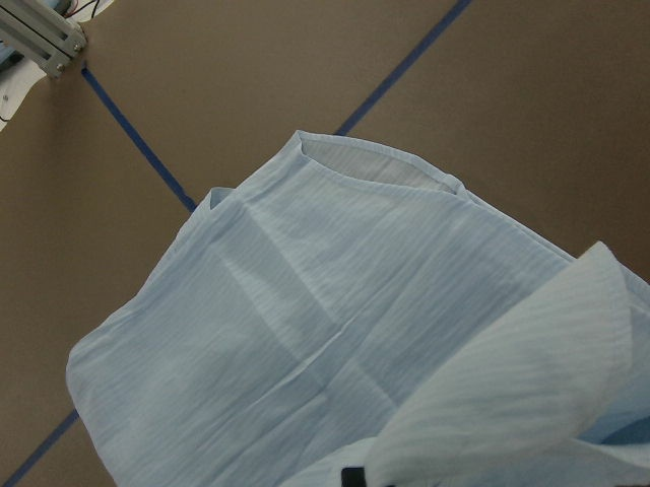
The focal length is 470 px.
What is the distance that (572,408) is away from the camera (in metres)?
0.17

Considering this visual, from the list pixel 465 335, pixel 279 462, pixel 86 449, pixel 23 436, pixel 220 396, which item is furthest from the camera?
pixel 23 436

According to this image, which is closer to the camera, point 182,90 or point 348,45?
point 348,45

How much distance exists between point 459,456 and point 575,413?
0.05 metres

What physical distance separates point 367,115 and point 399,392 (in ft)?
0.75

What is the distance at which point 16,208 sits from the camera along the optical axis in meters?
0.56

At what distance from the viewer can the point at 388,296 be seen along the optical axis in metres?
0.35

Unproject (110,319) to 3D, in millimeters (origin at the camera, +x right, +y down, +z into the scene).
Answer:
(-203, 72, 440)

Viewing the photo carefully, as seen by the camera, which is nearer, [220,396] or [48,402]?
[220,396]

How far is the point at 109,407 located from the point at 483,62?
0.43 m

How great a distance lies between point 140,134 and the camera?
51.2 centimetres

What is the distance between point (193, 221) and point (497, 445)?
0.34m

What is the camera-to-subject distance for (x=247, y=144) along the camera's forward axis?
1.479 ft

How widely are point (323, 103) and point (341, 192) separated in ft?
0.31

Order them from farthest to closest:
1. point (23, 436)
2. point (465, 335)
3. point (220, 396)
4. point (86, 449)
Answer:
1. point (23, 436)
2. point (86, 449)
3. point (220, 396)
4. point (465, 335)

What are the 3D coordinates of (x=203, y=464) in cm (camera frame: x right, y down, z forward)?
(-9.7, 17.5, 37.0)

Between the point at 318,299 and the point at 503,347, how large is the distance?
0.21m

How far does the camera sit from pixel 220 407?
0.38m

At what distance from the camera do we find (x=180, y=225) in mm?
455

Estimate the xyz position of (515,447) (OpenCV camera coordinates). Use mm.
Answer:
(67, 73, 165)

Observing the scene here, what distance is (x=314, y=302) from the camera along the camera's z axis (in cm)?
37.2

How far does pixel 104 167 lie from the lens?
1.706 feet

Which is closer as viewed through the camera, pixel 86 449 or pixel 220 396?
pixel 220 396
